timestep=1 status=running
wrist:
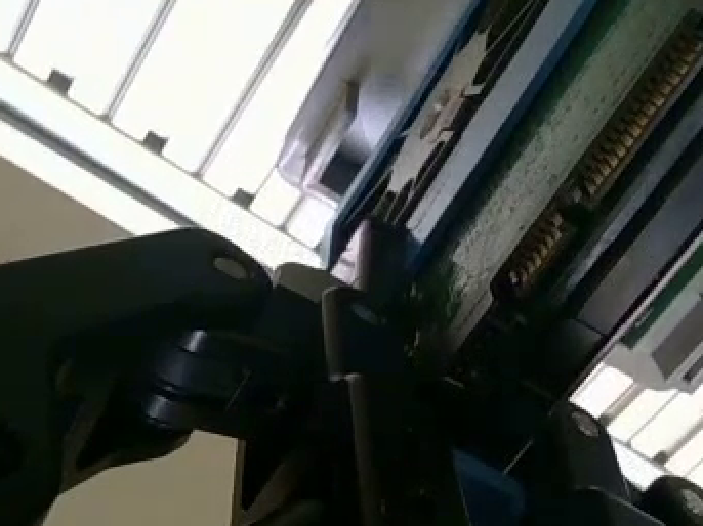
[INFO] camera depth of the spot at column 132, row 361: 100 millimeters
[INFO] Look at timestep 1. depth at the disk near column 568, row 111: 127 millimeters
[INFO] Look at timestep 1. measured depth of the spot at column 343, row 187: 320 millimeters
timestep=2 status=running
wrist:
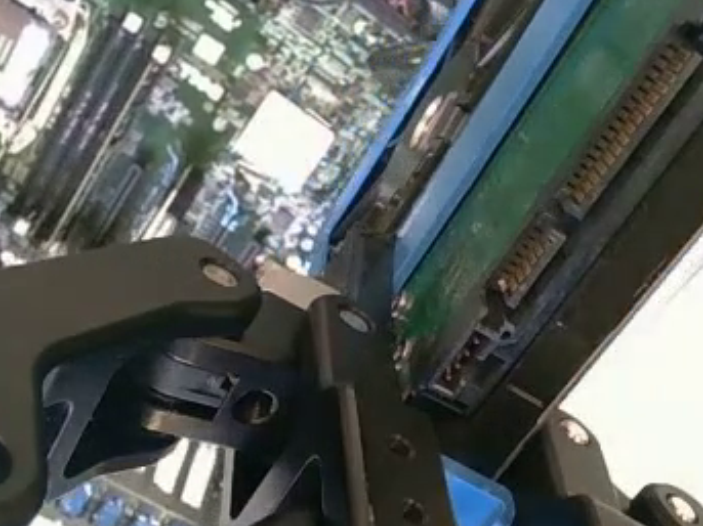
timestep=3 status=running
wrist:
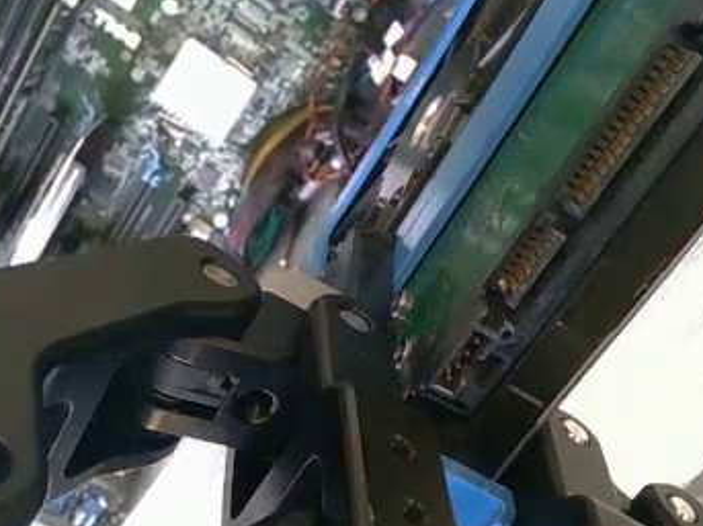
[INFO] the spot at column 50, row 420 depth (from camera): 94 millimeters
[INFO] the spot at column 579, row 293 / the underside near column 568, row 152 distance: 20 millimeters
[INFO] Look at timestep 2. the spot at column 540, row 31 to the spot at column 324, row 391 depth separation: 44 millimeters
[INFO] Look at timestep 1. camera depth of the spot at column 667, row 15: 113 millimeters
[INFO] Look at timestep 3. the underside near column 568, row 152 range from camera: 115 millimeters
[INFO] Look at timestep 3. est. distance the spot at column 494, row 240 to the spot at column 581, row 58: 31 millimeters
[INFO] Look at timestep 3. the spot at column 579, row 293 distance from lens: 114 millimeters
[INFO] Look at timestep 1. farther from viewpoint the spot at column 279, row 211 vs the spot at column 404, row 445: The spot at column 279, row 211
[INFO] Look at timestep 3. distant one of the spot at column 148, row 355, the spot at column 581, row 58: The spot at column 581, row 58
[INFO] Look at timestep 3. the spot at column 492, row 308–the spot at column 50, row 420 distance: 62 millimeters
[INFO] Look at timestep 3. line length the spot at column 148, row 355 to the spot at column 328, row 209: 343 millimeters
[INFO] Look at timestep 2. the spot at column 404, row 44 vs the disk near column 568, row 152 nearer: The disk near column 568, row 152
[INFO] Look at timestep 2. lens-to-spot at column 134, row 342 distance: 94 millimeters
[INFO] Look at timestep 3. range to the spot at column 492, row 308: 119 millimeters
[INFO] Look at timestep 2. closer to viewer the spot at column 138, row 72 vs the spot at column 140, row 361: The spot at column 140, row 361
